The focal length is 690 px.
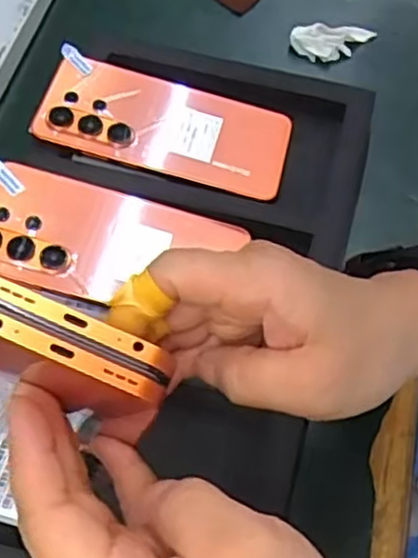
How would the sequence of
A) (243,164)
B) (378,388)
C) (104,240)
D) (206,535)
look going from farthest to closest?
(243,164) → (104,240) → (378,388) → (206,535)

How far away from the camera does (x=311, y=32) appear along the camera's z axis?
549 millimetres

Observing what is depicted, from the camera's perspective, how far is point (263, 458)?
383 millimetres

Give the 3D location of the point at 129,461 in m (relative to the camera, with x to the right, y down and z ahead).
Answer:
(-0.032, 0.074, 0.288)

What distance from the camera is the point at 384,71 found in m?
0.55

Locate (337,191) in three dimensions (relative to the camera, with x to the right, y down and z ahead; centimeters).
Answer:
(8.9, -6.1, 46.9)

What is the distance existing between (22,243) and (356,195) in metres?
0.22

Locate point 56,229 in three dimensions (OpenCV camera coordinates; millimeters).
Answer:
(-93, -31, 430)

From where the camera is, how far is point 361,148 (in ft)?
1.62

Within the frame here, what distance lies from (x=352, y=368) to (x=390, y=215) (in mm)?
226

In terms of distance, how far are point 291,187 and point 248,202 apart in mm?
36

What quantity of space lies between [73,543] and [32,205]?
0.26m

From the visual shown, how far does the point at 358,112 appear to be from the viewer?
49.8 centimetres

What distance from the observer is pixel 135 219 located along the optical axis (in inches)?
17.44

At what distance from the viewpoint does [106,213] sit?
1.442 ft

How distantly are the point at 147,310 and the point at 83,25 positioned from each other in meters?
0.35

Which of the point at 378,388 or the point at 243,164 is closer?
the point at 378,388

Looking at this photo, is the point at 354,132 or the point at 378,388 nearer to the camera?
the point at 378,388

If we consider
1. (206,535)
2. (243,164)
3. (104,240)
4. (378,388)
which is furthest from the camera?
(243,164)

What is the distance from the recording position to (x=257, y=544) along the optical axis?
224mm

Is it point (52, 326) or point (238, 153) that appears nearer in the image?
point (52, 326)

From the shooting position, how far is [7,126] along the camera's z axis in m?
0.47

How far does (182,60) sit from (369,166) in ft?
0.52
